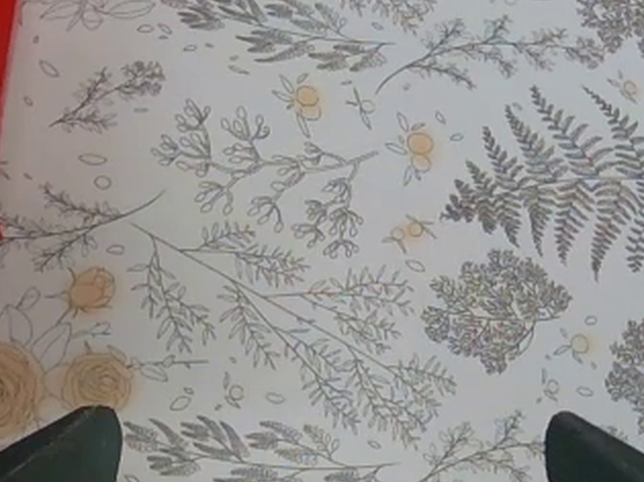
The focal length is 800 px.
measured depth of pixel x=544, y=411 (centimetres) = 36.1
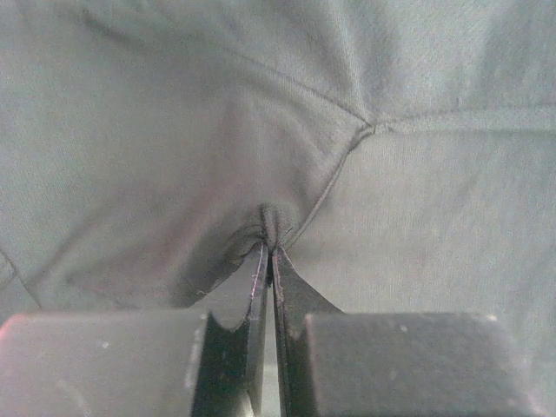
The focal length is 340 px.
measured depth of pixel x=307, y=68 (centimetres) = 13.0
